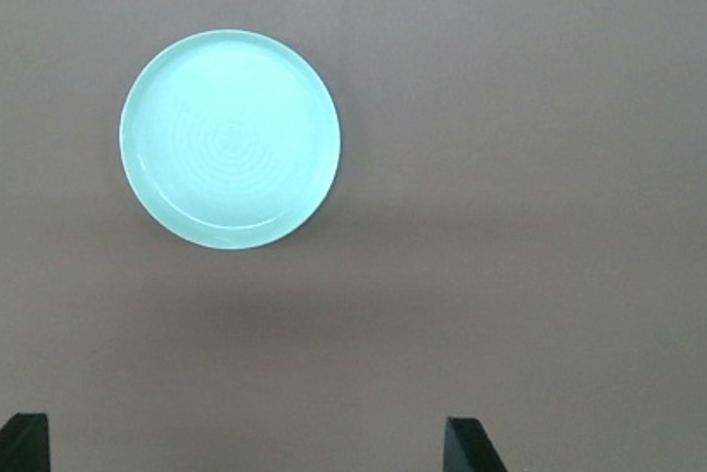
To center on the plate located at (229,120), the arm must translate left.
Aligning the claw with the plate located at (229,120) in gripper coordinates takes 4.3 cm left and 7.6 cm up.
